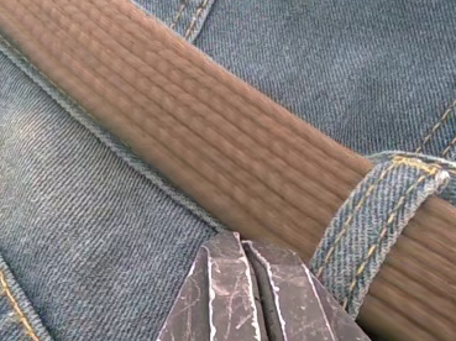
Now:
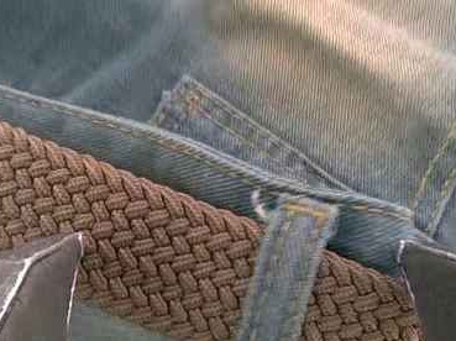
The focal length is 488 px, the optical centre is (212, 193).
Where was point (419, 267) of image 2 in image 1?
on the gripper
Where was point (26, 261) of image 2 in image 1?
on the gripper
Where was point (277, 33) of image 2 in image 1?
out of view
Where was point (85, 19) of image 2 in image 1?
out of view
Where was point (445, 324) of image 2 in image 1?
on the gripper
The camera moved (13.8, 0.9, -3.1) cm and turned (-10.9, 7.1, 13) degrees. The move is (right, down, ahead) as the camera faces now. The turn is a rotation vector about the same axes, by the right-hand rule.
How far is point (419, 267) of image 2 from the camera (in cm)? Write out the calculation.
Match in image 1: it moves with the camera, so can't triangulate
Depth by eye ≈ 9.3 cm
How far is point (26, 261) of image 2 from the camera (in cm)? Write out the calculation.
Match in image 1: it moves with the camera, so can't triangulate
Depth by eye ≈ 7.7 cm
